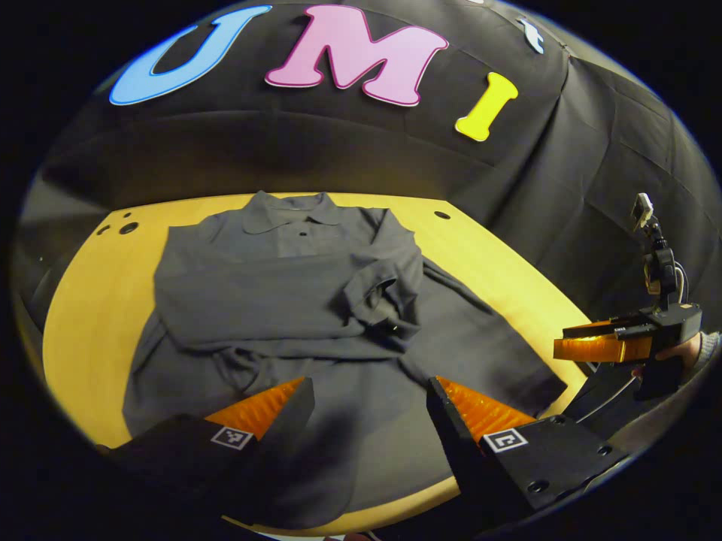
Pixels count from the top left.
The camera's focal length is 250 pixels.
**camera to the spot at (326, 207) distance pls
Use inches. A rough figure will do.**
21 in.

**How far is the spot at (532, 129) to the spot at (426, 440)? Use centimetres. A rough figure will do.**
115 cm.

